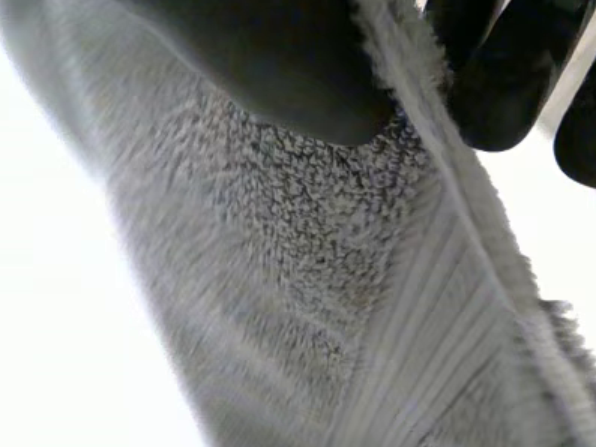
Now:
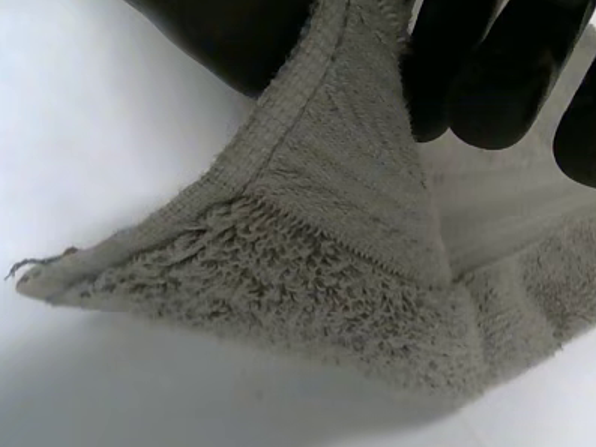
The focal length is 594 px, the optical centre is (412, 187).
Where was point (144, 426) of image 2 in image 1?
out of view
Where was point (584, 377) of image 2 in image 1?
out of view
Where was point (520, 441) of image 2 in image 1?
out of view
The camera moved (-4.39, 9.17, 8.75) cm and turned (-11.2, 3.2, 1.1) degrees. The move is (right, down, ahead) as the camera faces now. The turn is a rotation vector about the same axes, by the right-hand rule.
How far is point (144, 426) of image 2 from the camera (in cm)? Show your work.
In image 1: out of view, so can't triangulate
Depth ~ 15.0 cm
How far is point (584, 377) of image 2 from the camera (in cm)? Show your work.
In image 1: out of view, so can't triangulate
Depth ~ 23.4 cm
